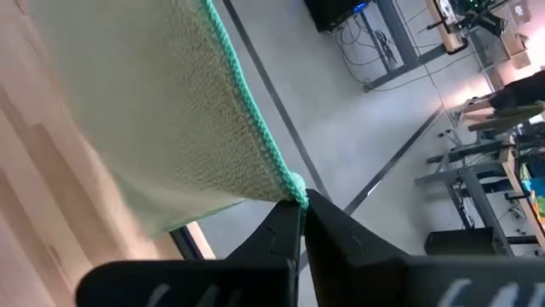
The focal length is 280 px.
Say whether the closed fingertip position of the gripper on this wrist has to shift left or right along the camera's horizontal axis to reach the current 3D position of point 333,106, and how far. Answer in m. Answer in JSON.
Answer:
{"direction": "right", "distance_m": 0.489}

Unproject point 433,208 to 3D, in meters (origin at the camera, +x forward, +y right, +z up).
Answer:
(3.188, 1.813, -0.627)

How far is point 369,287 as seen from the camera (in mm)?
47

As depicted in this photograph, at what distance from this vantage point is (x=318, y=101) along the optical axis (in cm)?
230.2

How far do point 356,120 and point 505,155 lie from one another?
4.758ft

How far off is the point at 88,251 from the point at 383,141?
2.891 metres

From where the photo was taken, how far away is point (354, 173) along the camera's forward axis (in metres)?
2.345

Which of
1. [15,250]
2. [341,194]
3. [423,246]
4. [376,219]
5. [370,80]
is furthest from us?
[370,80]

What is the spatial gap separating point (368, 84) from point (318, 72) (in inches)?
34.60

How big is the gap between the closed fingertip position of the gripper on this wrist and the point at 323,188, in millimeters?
1934

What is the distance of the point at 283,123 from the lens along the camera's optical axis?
1.935m

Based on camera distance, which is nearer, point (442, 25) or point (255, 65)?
point (255, 65)

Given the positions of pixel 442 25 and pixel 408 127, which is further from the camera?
pixel 408 127

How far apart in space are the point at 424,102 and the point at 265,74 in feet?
10.007

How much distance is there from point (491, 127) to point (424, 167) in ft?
2.639

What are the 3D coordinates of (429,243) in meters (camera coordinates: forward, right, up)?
(2.802, 1.561, -0.909)

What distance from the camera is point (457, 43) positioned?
227.3 cm

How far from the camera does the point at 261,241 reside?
0.066m

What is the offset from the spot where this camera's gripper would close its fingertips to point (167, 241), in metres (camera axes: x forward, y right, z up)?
(0.291, -0.170, -0.109)

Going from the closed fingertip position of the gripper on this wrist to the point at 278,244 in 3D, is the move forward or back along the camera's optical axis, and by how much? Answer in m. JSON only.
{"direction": "back", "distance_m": 0.045}

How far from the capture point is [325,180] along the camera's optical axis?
2.053 m

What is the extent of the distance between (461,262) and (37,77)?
0.476m

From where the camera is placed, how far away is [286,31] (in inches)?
90.95

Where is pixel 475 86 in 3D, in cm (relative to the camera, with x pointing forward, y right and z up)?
(419.9, 305.1, 104.3)

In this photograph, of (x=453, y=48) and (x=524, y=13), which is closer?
(x=453, y=48)

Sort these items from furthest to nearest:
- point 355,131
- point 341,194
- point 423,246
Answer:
1. point 423,246
2. point 355,131
3. point 341,194

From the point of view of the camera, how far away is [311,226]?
86 millimetres
